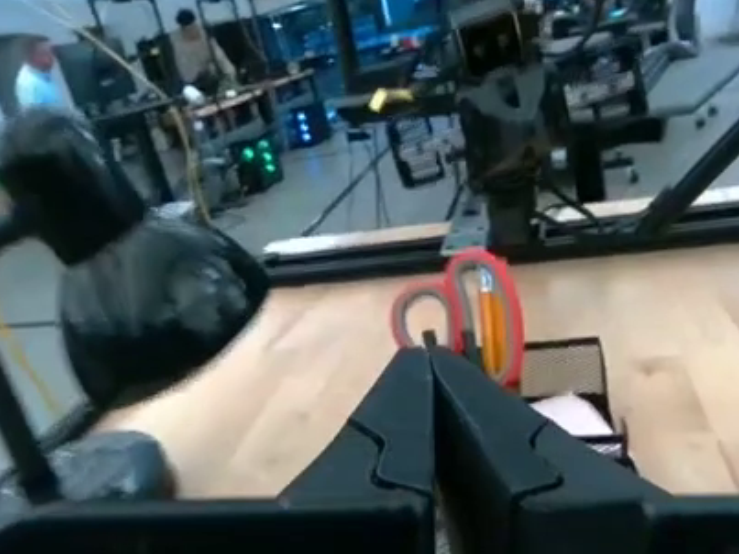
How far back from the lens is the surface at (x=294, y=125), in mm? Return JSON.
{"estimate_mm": 5101}
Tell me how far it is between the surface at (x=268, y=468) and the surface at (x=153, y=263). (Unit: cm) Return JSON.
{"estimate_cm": 18.8}
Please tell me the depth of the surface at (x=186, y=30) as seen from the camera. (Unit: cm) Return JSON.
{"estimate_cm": 461.6}
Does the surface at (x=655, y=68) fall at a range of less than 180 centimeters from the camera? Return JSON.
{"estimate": true}
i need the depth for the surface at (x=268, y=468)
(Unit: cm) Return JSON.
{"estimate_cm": 43.1}
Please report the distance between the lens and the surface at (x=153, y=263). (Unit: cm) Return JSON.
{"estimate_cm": 32.2}
